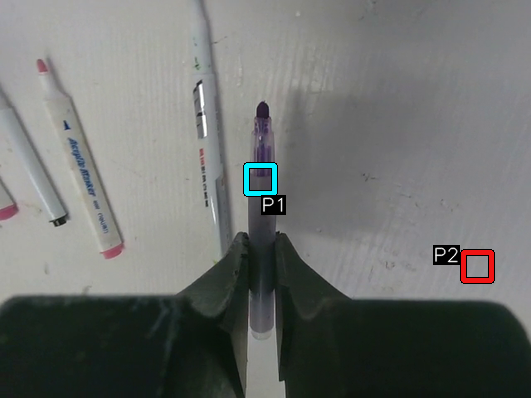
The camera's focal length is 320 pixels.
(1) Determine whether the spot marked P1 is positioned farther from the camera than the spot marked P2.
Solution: nope
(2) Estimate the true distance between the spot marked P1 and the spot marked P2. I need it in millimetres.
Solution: The straight-line distance between the spot marked P1 and the spot marked P2 is 109 millimetres.
